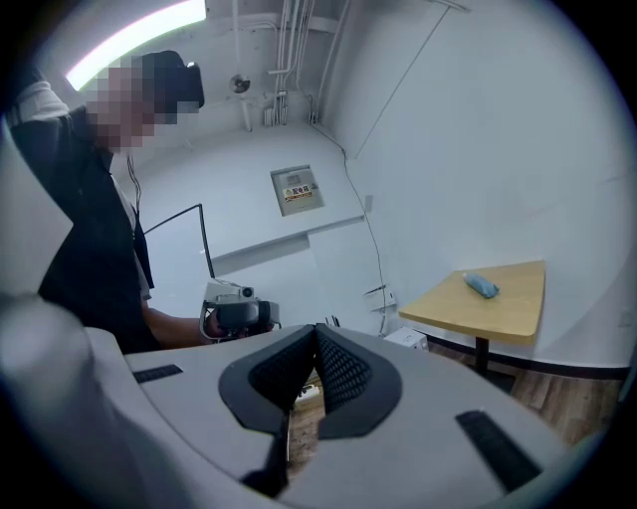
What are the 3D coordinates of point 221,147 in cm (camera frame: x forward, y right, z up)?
(146.2, -122.8, 131.9)

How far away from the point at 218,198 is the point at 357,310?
1889 mm

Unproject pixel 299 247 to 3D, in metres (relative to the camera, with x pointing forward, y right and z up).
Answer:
(1.520, -0.206, 0.055)

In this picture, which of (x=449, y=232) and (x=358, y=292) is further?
(x=358, y=292)

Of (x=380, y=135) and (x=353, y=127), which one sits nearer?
(x=380, y=135)

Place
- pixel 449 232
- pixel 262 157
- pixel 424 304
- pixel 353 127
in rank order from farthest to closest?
pixel 262 157, pixel 353 127, pixel 449 232, pixel 424 304

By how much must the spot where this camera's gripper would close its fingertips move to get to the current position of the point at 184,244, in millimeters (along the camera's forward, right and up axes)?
(727, -923, 111)

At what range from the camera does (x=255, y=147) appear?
5.027ft

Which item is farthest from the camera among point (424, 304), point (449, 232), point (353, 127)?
point (353, 127)

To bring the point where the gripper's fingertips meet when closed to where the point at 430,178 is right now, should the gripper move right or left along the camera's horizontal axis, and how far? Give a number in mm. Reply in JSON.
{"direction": "right", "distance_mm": 802}

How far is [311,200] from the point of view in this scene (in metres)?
1.574

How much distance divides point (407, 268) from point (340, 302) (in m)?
0.758

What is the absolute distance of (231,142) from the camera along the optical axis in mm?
1493

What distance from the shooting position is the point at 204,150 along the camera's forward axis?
1421mm

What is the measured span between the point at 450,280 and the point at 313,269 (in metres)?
1.163

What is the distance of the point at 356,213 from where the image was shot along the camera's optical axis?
1596 millimetres

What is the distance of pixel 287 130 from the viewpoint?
1.649 meters

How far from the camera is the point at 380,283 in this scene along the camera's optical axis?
1.564m

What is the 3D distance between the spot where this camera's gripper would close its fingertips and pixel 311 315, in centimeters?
144.9

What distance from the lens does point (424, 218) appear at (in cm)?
103.3

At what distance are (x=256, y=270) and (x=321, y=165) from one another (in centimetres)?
139.5

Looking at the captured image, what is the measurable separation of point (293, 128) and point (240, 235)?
1586mm

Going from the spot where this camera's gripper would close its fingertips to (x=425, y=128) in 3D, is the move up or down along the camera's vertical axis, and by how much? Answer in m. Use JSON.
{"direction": "up", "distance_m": 0.902}

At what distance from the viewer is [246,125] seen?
1.449 m

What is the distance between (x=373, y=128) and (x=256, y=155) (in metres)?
1.311

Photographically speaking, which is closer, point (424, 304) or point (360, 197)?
point (424, 304)

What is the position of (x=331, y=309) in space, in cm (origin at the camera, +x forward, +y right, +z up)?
(144.4, 12.6, -57.4)
